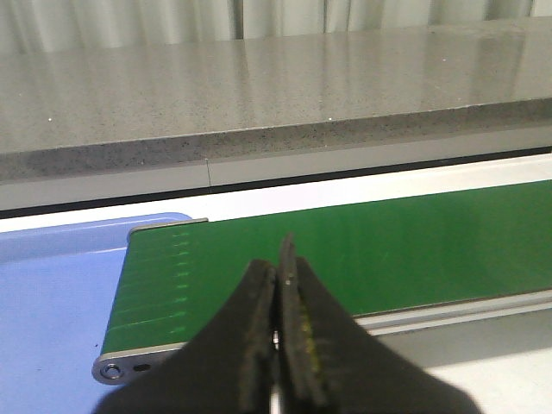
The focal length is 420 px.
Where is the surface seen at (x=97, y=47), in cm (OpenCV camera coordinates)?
(-42.8, -34.0, 102.9)

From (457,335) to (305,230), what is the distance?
16.3cm

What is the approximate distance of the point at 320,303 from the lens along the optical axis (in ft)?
0.283

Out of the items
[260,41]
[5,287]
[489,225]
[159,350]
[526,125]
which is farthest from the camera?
[260,41]

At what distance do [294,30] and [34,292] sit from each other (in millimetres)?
859

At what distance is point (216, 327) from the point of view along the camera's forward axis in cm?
7.7

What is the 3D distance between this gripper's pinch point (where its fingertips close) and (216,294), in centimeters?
23.3

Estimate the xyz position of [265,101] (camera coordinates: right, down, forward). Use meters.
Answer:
(-0.017, -0.136, 0.655)

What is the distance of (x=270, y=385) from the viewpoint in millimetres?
84

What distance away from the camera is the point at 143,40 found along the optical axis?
1.038 metres

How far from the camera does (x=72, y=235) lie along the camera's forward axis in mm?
479

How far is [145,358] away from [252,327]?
9.93 inches

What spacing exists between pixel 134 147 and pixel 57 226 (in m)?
0.132

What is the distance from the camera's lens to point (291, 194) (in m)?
0.592

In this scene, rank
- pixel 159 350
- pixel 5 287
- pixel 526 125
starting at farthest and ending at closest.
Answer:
1. pixel 526 125
2. pixel 5 287
3. pixel 159 350

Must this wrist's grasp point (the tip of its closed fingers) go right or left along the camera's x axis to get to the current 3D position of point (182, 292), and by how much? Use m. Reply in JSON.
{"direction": "left", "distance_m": 0.075}

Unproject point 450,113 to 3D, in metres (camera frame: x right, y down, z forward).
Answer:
(0.243, -0.107, 0.598)

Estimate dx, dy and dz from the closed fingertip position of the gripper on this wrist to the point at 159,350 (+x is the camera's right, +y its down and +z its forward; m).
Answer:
(-0.080, 0.078, 0.179)

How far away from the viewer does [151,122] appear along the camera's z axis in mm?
595

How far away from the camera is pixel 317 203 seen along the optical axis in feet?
1.874

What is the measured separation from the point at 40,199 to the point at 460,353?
0.521 metres

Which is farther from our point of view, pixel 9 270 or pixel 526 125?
pixel 526 125

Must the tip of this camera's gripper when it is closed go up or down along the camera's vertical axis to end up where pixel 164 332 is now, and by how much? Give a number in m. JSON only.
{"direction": "down", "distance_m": 0.070}

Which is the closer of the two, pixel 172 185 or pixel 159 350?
pixel 159 350

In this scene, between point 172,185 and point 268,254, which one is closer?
point 268,254

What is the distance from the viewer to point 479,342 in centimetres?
37.6

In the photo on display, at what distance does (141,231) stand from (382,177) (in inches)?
14.23
